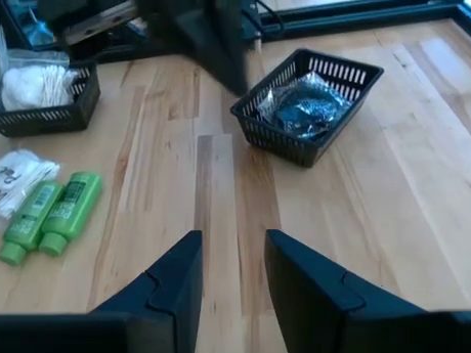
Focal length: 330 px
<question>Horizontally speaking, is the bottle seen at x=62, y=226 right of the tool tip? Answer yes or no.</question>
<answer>no</answer>
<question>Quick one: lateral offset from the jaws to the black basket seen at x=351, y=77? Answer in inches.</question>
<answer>6.5 in right</answer>
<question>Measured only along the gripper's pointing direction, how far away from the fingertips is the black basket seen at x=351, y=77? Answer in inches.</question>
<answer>13.0 in</answer>
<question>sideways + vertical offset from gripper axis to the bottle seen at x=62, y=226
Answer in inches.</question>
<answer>6.2 in left; 4.0 in down</answer>
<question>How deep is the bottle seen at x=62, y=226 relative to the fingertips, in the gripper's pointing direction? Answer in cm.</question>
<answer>20.4 cm</answer>
